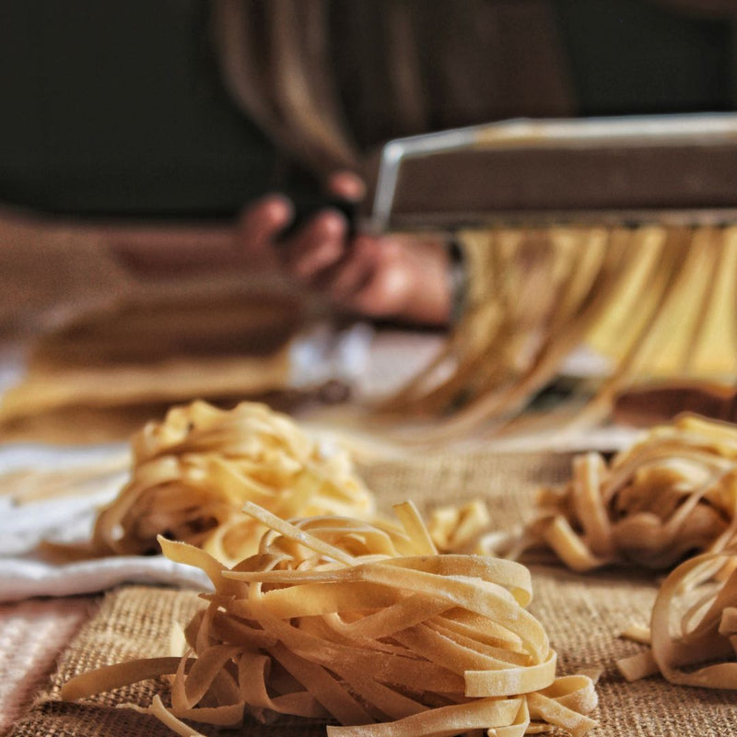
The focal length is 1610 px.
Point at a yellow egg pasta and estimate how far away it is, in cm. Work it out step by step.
Position in the image: (220, 482)
Edges: (99, 515), (347, 460)
Span in pixels = √((347 − 99)² + (515 − 460)²) = 254 px
Real span ≈ 9.5 cm
Distance = focal length × real span ÷ span in pixels = 1610 × 9.5 ÷ 254 = 60.2 cm
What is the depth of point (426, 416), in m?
0.845
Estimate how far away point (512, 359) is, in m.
0.848
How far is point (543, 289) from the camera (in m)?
0.845
